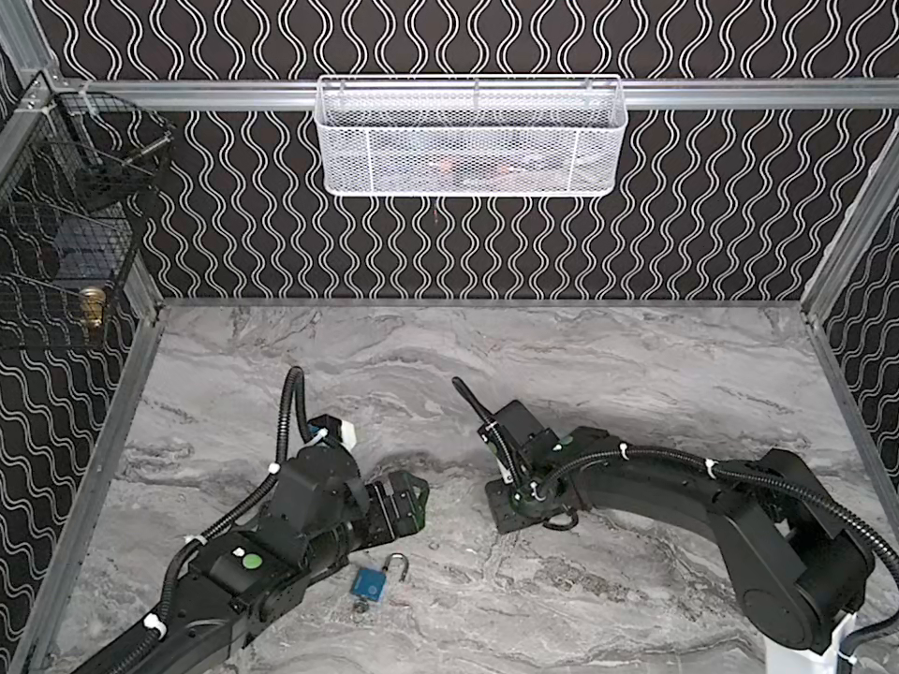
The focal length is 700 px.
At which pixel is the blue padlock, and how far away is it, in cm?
(369, 584), 90.2 cm
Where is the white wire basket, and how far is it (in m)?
(554, 143), 0.958 m
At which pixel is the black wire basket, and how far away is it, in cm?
(45, 260), 94.5 cm
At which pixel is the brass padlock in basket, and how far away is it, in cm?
(94, 298), 82.6 cm
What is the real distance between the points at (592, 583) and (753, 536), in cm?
43.3
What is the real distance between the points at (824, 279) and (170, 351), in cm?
110.8
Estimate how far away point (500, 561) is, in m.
0.93
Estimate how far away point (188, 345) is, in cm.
116.4
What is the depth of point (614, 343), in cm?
117.4
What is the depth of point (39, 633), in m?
0.92
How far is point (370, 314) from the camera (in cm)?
120.7
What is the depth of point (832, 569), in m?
0.53
